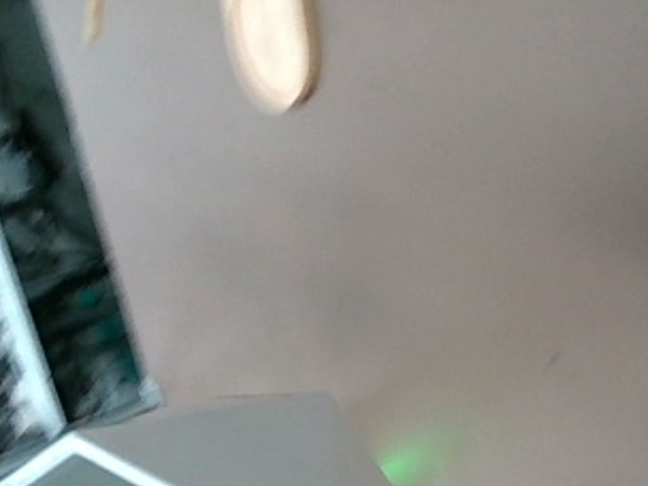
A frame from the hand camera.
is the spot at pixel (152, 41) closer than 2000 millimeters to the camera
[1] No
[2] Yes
[2]
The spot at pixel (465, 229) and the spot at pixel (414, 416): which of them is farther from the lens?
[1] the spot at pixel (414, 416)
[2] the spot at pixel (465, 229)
[1]
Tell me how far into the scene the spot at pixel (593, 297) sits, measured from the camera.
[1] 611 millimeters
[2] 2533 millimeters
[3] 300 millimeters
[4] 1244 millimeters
[1]
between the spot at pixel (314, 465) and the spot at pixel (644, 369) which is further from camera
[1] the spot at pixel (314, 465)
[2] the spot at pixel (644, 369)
[2]
